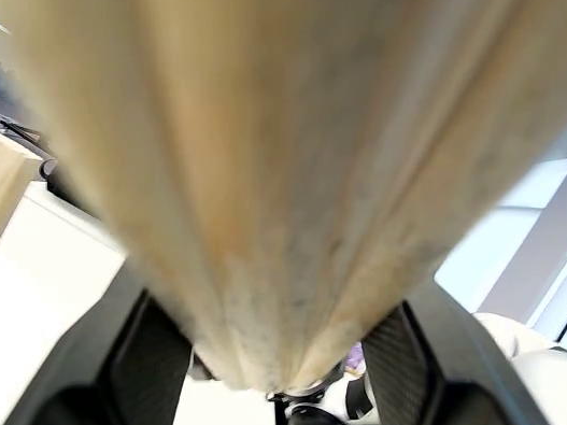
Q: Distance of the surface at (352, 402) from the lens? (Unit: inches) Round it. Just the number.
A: 15
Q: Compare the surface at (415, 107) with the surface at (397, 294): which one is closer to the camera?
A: surface at (415, 107)
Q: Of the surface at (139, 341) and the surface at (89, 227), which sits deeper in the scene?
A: surface at (89, 227)
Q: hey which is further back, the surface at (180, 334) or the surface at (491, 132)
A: surface at (180, 334)
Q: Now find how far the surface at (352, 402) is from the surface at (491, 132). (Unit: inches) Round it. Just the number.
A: 17
